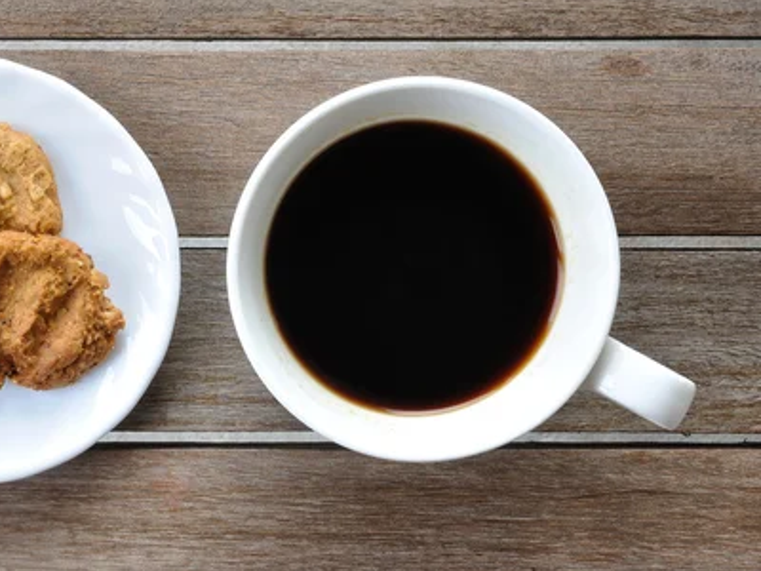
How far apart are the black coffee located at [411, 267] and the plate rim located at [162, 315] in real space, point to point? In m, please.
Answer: 0.066 m.
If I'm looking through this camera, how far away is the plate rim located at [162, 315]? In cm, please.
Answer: 44.9 cm.
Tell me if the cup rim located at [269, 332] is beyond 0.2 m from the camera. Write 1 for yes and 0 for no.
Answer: 1
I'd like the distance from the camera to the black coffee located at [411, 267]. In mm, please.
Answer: 436 mm.
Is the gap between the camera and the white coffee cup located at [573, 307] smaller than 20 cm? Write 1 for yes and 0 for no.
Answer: 0
